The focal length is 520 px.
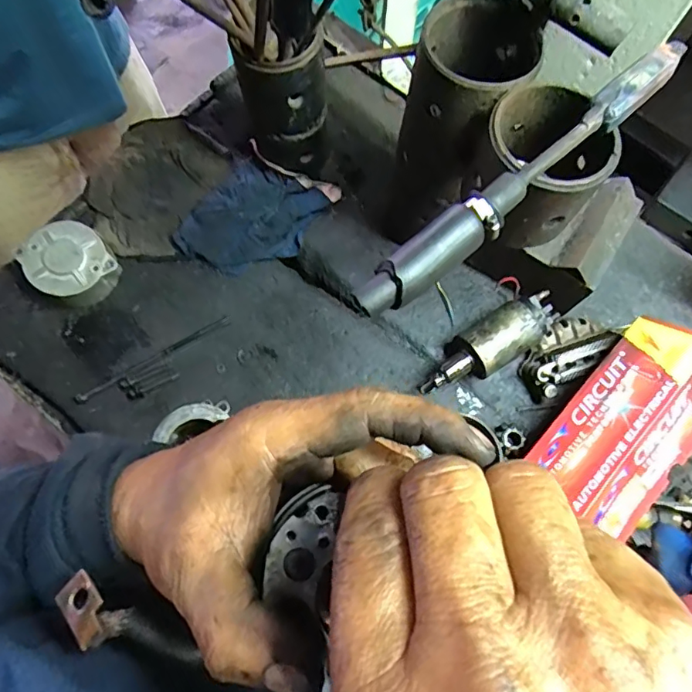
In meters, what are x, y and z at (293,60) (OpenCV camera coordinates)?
(-0.044, -0.235, 0.426)

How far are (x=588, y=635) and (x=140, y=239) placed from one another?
56.6 cm

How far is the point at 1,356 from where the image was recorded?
1.735 feet

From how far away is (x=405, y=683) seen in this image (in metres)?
0.107

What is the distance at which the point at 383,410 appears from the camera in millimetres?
183

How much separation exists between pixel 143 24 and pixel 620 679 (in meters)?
2.516

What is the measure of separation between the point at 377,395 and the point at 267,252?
40.9 centimetres

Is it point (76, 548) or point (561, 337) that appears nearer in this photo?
point (76, 548)

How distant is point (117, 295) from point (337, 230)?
25.0 centimetres

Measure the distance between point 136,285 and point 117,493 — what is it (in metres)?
0.386

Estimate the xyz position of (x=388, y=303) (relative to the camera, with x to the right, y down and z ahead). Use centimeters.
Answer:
(2.5, -2.5, 30.4)

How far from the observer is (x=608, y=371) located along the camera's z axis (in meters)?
0.466

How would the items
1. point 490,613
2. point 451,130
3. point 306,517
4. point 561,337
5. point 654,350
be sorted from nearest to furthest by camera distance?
1. point 490,613
2. point 306,517
3. point 451,130
4. point 654,350
5. point 561,337

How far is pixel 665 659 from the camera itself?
104mm

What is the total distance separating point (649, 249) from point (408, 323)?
0.950ft

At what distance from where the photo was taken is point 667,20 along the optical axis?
0.533 meters

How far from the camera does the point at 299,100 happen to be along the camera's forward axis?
468mm

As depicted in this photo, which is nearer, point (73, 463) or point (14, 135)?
point (73, 463)

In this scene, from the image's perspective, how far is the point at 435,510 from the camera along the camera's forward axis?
0.418ft

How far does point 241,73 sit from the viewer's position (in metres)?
0.457

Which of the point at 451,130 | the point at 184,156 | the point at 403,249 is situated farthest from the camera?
the point at 184,156

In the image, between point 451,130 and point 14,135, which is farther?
point 14,135

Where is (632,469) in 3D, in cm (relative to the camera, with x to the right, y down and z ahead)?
(23.4, 10.1, 42.4)
